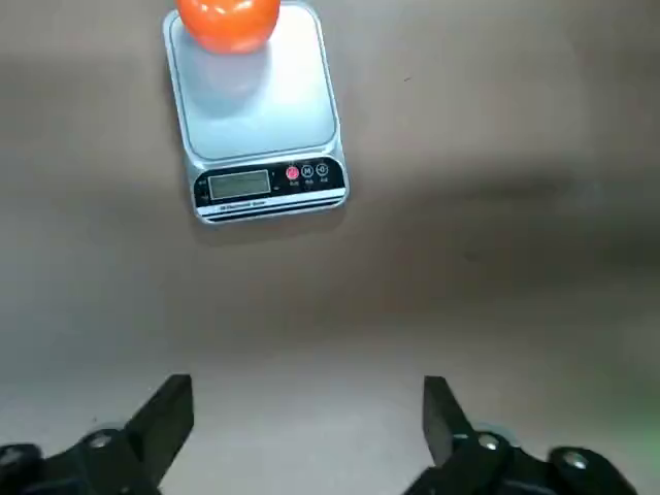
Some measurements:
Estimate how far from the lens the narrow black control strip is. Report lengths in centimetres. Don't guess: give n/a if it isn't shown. 37.8 cm.
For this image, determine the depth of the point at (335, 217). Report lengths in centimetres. 40.7 cm.
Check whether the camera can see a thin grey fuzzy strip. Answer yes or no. No.
